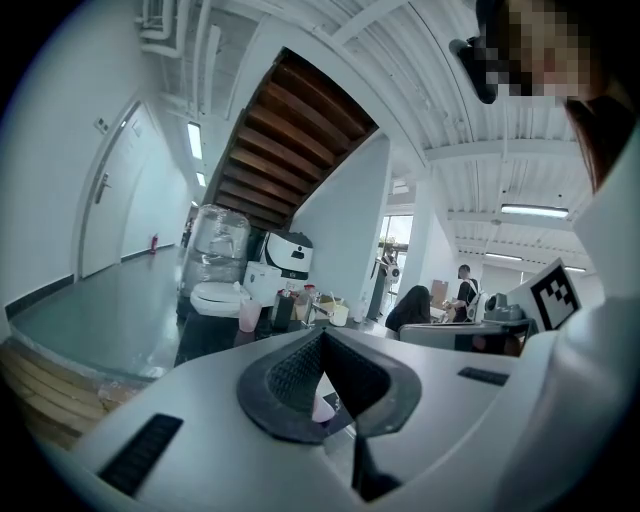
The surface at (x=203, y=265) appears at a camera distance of 44.1 in.
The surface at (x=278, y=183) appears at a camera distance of 79.6 in.
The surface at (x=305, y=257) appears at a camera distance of 68.2 in.
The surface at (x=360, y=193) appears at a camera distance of 61.0 in.
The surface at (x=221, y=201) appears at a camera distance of 77.7 in.
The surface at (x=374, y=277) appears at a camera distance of 70.6 in.
